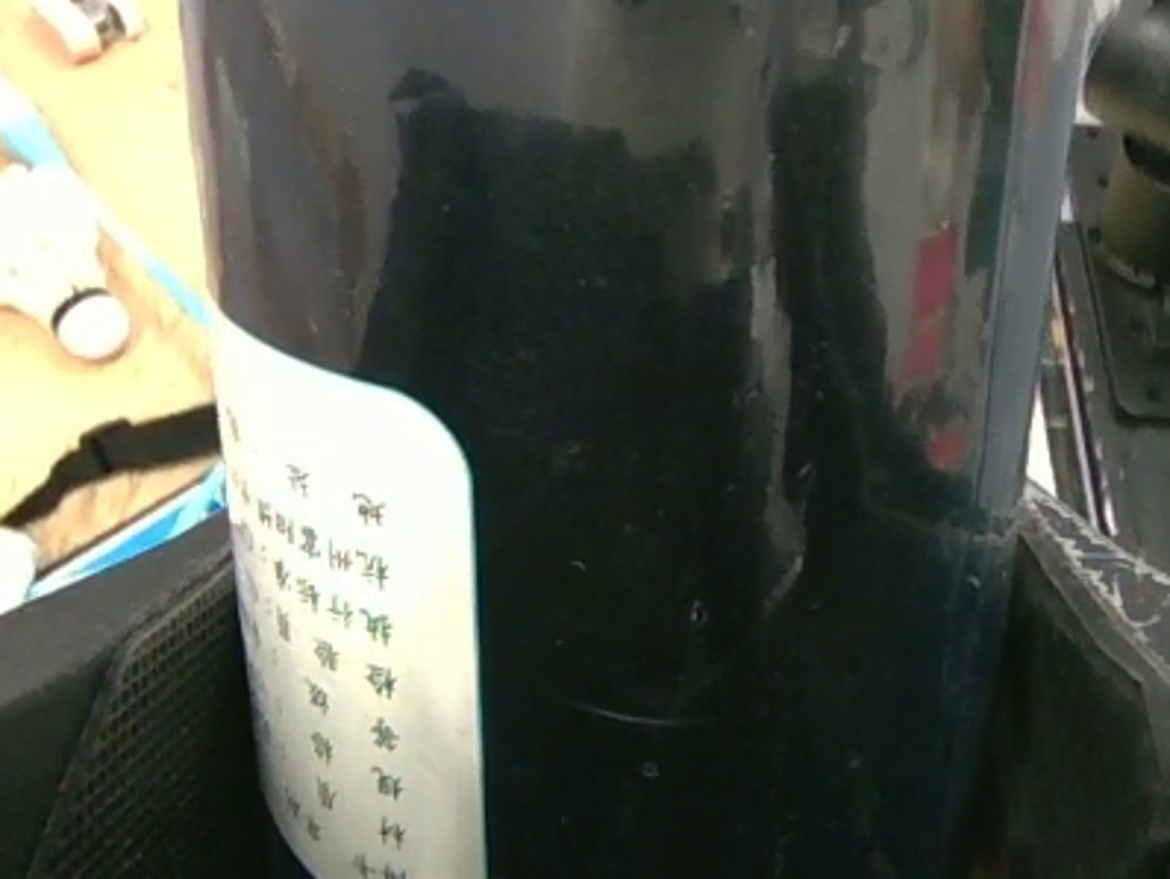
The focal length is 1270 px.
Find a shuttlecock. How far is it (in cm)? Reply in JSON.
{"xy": [16, 245], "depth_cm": 51.9}
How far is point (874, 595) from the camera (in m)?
0.085
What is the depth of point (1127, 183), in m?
0.545
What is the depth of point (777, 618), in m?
0.082
